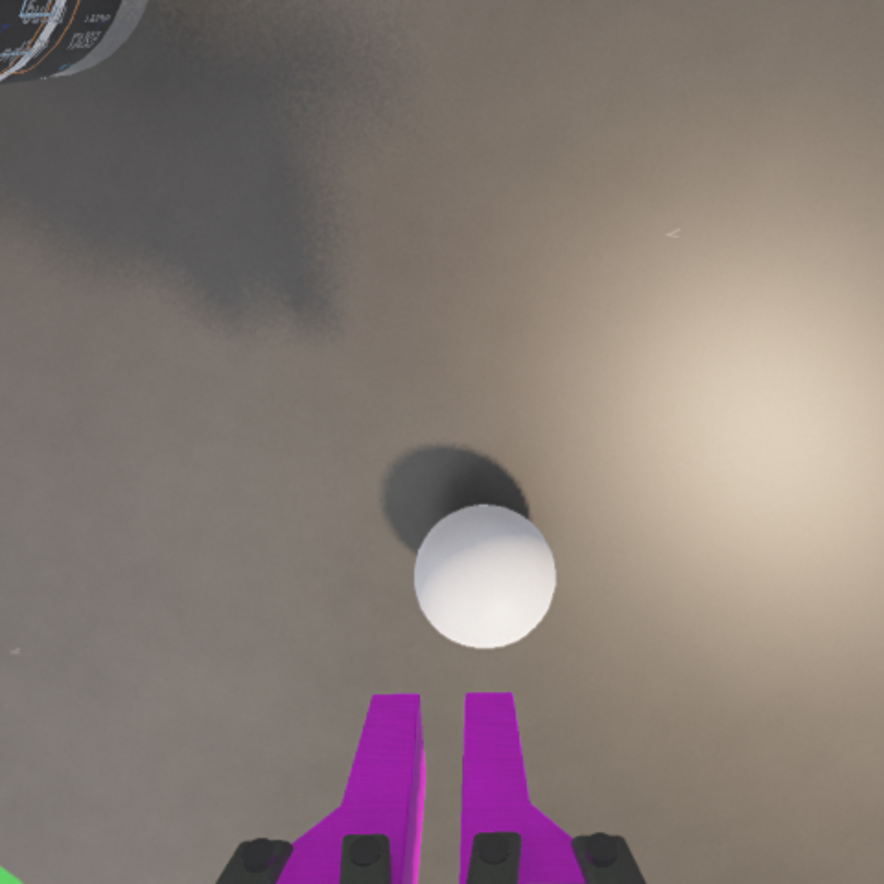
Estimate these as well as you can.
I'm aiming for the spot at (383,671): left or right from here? left
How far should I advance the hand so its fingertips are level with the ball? around 0.067 metres
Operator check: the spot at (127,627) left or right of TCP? left
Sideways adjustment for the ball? 0.007 metres to the right
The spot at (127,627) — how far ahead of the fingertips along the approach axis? around 0.106 metres
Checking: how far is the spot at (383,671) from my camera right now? around 0.284 metres
